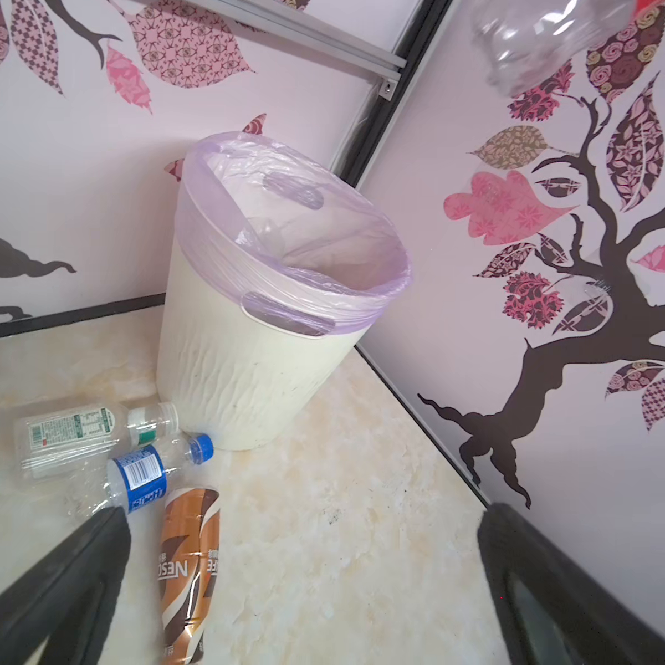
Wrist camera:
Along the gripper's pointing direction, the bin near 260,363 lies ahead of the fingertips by 25.4 cm.
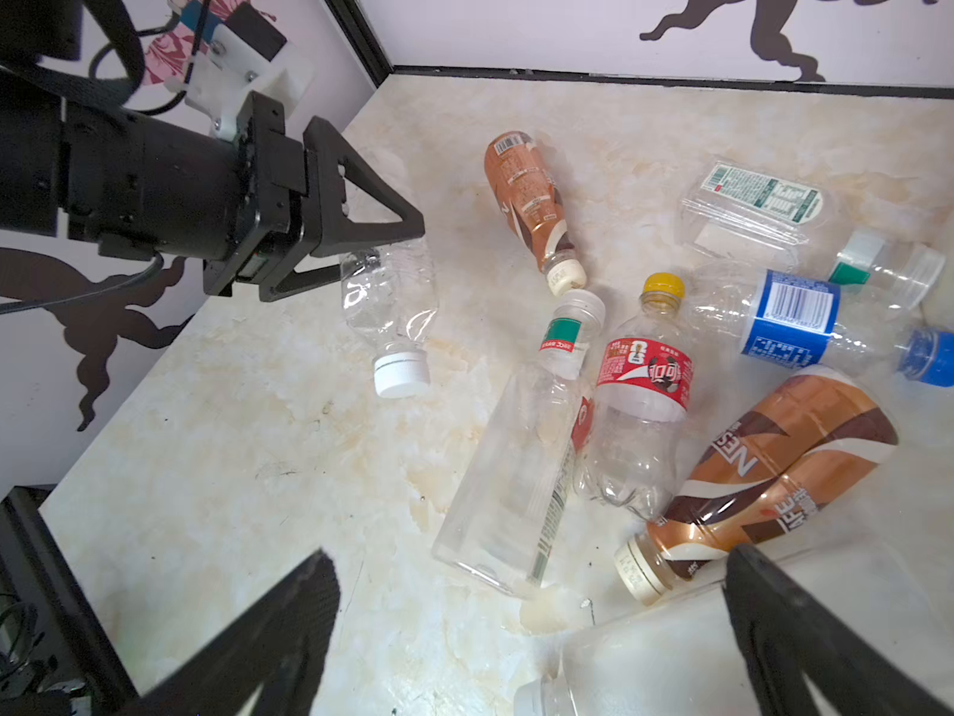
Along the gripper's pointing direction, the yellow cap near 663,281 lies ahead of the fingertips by 21.8 cm.
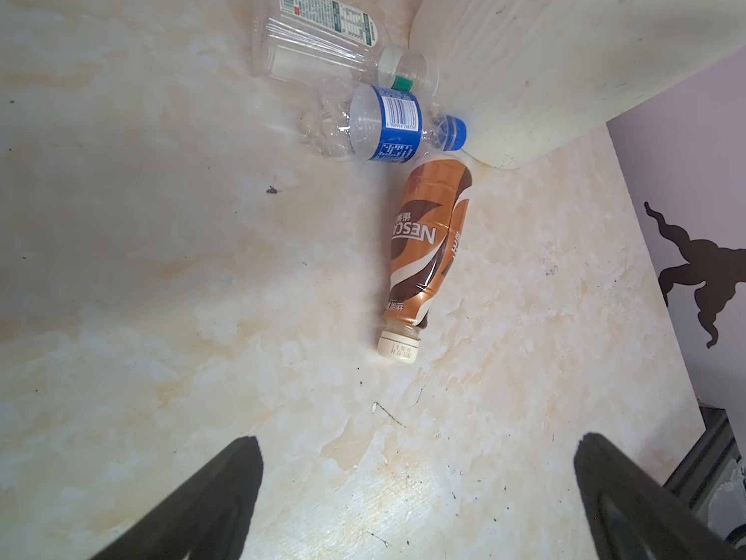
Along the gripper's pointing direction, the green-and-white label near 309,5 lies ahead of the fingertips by 24.2 cm.
